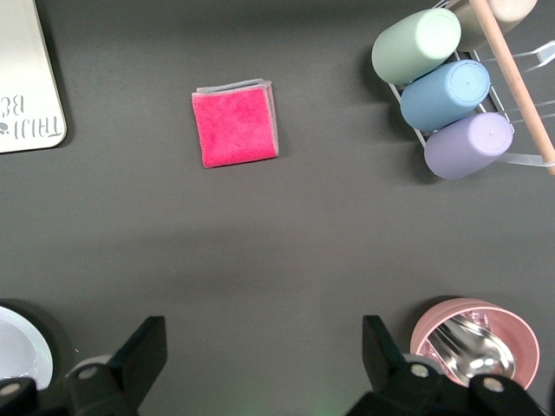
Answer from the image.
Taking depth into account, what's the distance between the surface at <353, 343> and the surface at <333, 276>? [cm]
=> 13.9 cm
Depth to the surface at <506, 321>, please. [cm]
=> 53.8 cm
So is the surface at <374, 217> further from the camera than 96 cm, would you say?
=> No
